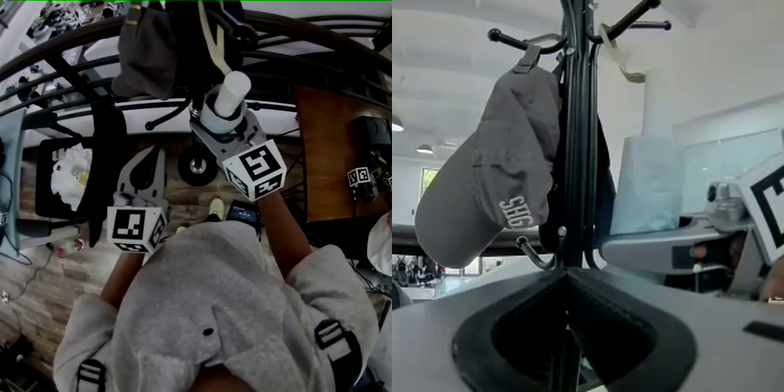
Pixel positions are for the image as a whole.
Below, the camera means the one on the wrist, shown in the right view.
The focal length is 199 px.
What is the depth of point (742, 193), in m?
0.112
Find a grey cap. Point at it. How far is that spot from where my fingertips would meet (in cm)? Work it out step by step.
Where the fingertips would meet: at (578, 259), depth ≈ 11.0 cm
Grey cap: at (496, 178), depth ≈ 18.2 cm
Ahead = object depth - fingertip depth = 18.2 - 11.0 = 7.2 cm
Right of the fingertips ≈ -7.2 cm
Down from the fingertips ≈ -4.4 cm
Total distance = √(ahead² + right² + down²) = √(7.2² + (-7.2)² + (-4.4)²) = 11.1 cm
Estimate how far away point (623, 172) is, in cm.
18.1
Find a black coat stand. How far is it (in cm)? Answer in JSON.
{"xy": [575, 90], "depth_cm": 25.9}
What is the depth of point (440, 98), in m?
4.252
